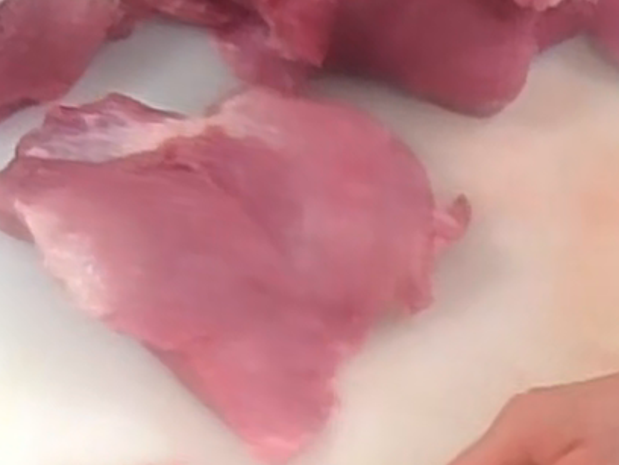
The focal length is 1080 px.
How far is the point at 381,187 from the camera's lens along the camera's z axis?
0.621m

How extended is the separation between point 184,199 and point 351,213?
0.095m

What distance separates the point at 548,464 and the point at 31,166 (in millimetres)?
367

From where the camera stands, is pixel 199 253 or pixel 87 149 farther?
pixel 87 149

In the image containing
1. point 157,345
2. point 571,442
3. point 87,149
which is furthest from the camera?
point 87,149

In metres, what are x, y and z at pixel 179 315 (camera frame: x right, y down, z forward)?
(-0.070, 0.044, 0.578)

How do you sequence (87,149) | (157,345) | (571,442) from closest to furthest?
1. (571,442)
2. (157,345)
3. (87,149)

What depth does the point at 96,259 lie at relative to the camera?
0.578 m

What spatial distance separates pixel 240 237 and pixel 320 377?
0.292ft

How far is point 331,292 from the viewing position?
60.6cm

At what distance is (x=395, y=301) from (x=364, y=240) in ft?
0.125

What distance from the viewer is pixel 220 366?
57.9cm

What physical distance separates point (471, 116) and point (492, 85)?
0.096ft

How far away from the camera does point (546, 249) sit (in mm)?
648

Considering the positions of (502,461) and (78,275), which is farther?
(78,275)

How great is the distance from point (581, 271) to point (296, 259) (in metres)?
0.169

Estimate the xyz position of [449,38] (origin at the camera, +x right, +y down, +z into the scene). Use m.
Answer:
(0.083, -0.116, 0.655)

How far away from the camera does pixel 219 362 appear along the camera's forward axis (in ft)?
1.900

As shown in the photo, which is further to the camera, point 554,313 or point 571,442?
point 554,313

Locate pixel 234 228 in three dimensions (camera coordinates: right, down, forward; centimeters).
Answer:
(-4.2, -0.2, 60.3)

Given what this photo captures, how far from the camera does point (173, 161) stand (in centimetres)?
64.0

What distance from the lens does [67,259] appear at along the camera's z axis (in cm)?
58.4

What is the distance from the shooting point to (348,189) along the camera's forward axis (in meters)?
0.619
